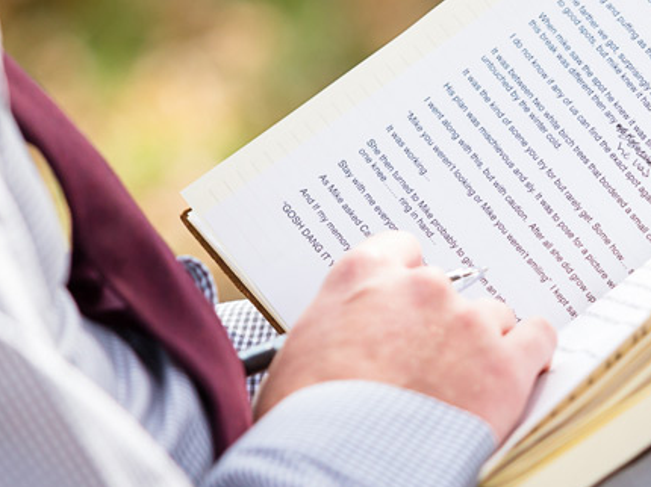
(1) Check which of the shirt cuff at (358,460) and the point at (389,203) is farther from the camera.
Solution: The point at (389,203) is further away.
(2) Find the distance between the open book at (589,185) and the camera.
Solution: Somewhere near 99.1 cm.
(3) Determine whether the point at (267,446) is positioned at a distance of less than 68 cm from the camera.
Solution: no
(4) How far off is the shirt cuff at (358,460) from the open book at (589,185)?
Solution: It's about 18.2 cm.
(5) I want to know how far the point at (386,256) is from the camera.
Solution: Depth: 96.0 cm.
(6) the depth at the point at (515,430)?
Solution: 92.2 cm or so.
